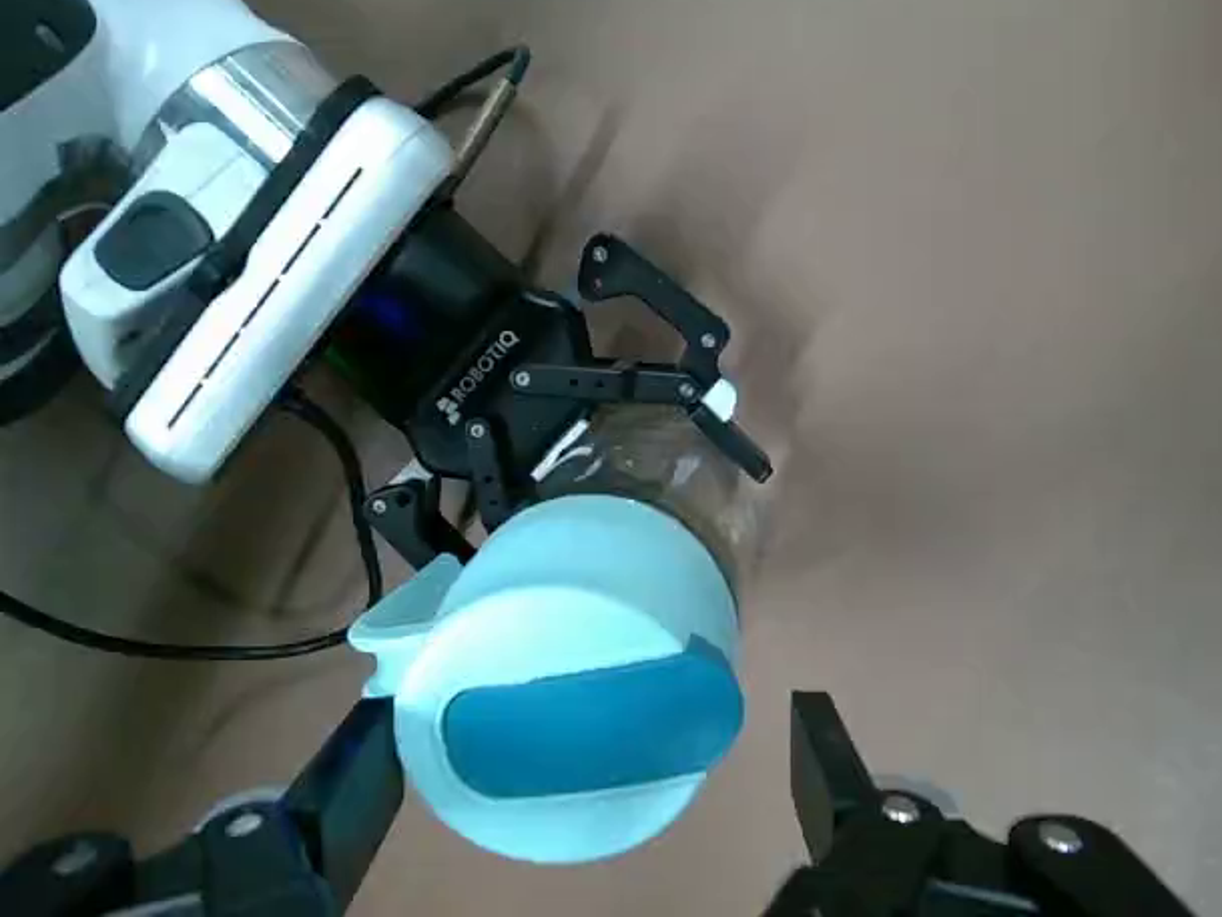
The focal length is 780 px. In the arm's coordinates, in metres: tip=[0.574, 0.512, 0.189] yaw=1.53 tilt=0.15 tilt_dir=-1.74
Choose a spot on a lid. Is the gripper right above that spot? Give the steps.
Lid: pixel (560, 685)
Where the gripper would land: (602, 711)
Offset right in the picture ≈ -0.002 m
Offset up in the picture ≈ 0.015 m
Picture right, in the arm's axes = (cos(yaw), sin(yaw)) = (cos(1.53), sin(1.53)) = (0.041, 0.999)
Picture up, in the arm's axes = (-sin(yaw), cos(yaw)) = (-0.999, 0.041)
Move = offset right × picture right + offset up × picture up = -0.002 × (0.041, 0.999) + 0.015 × (-0.999, 0.041) = (-0.015, -0.001) m
New position = tip + move = (0.574, 0.512) + (-0.015, -0.001) = (0.559, 0.511) m
Distance to move = √((-0.015)² + (-0.001)²) = 0.015 m
Lined up (within 0.02 m)? 0.015 < 0.02, so yes
